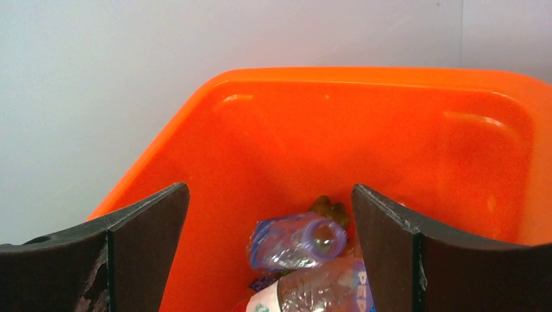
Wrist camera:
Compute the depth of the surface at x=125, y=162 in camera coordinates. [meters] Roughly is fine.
0.44
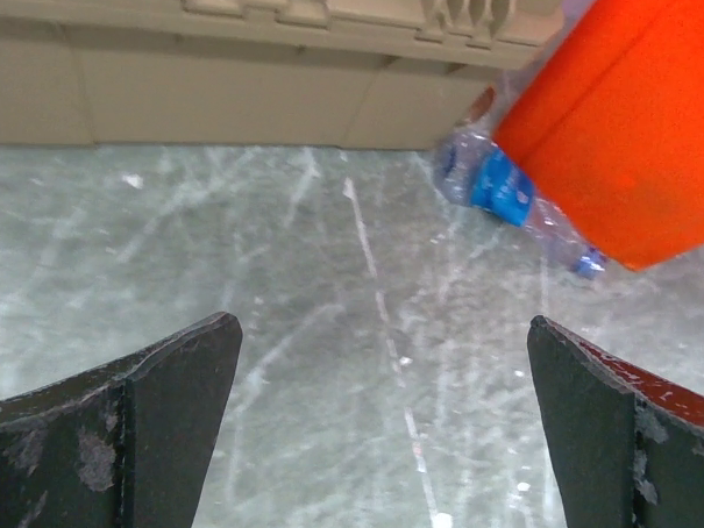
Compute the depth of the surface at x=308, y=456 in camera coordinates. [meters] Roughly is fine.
0.37
